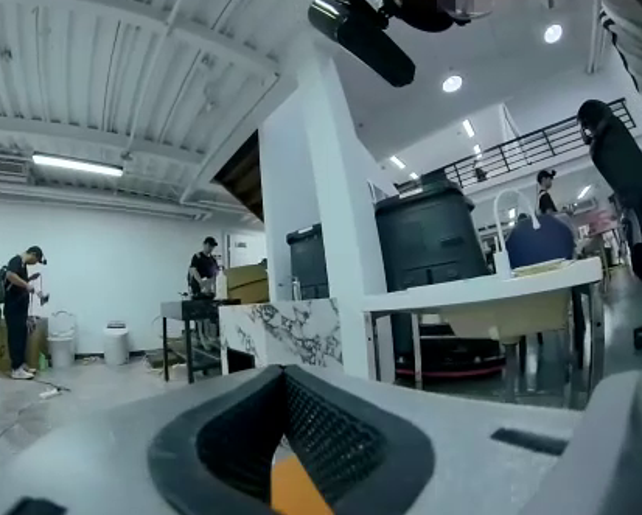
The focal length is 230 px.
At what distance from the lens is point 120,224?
3.075 metres

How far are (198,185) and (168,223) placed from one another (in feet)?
3.947

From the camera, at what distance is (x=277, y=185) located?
6.990 ft

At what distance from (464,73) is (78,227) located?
8269 mm

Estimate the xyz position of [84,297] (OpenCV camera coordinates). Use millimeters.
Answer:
(-3558, 680, 2466)

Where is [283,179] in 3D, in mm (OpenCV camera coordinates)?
(-354, -770, 2218)

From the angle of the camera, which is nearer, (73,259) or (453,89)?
(73,259)

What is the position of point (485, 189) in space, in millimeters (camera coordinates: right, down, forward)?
(4411, -1733, 5648)

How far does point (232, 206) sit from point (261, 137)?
7.201 ft

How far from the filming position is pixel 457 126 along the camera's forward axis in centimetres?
643.3

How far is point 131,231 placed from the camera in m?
3.213

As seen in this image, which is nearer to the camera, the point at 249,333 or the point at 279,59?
the point at 249,333

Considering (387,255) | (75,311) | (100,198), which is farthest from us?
(100,198)

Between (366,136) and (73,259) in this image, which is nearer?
(73,259)

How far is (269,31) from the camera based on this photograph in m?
1.454

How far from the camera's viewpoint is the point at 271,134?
2.214 metres

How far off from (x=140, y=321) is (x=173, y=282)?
0.899 meters

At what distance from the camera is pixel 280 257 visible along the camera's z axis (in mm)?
1993

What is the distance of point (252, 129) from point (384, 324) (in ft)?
7.645

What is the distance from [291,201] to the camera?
2.230m

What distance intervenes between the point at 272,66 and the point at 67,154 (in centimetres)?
301.7

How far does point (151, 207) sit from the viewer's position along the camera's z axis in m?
3.293

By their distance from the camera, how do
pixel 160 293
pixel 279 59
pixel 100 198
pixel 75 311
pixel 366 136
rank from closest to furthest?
1. pixel 279 59
2. pixel 75 311
3. pixel 100 198
4. pixel 160 293
5. pixel 366 136
